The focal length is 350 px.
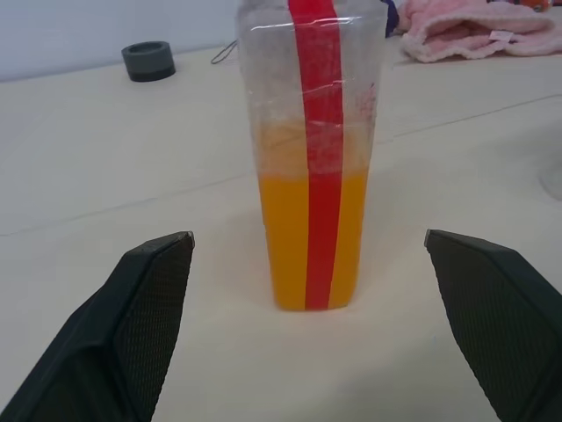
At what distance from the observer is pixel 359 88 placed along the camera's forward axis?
0.112 meters

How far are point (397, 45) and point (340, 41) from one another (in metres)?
0.466

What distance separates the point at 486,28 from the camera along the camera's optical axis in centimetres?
44.4

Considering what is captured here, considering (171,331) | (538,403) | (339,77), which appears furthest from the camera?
(339,77)

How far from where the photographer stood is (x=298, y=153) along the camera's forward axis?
0.122 m

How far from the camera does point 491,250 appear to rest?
0.077 m

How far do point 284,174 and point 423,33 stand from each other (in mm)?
415

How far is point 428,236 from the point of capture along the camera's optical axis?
0.344ft

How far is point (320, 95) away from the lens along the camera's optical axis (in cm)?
11.2

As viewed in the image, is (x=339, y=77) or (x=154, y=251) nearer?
(x=154, y=251)

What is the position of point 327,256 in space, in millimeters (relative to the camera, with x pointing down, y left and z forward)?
(18, -19, 146)

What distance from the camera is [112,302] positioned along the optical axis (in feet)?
0.206

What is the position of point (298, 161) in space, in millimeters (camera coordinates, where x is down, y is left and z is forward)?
(-18, -6, 123)

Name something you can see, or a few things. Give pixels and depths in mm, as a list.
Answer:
- drink (311, 241): 141 mm

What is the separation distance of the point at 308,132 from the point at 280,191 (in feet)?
0.080

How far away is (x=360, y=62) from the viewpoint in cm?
10.8

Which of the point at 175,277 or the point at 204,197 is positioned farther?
the point at 204,197

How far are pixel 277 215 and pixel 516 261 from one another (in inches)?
3.21
